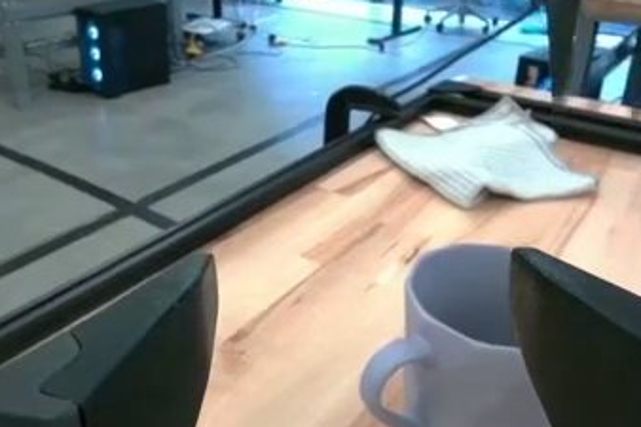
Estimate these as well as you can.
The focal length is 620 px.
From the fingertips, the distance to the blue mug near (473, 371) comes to nineteen centimetres.
